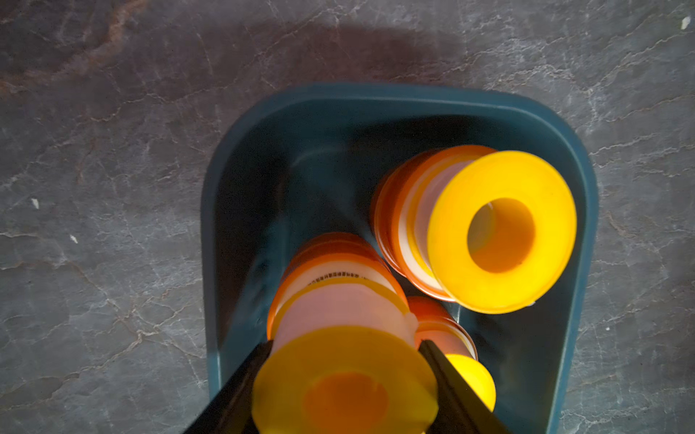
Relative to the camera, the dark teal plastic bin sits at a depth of 154 millimetres.
